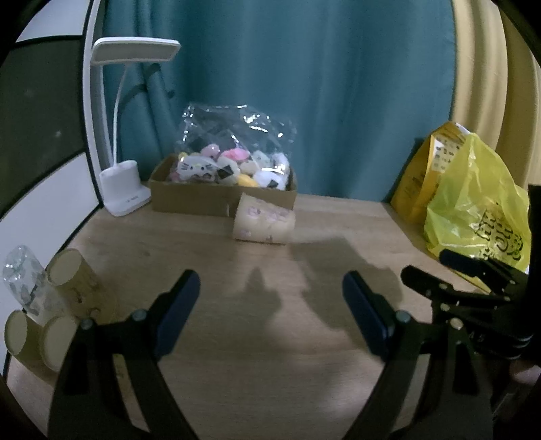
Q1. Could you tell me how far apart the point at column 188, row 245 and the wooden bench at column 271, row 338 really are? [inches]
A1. 7.1 in

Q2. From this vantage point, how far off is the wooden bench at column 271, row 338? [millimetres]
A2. 196 mm

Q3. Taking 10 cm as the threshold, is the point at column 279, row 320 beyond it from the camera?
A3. yes

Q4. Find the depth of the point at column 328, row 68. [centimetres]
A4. 31.3 cm

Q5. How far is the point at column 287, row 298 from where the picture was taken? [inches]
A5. 9.5 in

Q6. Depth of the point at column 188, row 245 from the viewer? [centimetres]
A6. 29.5 cm

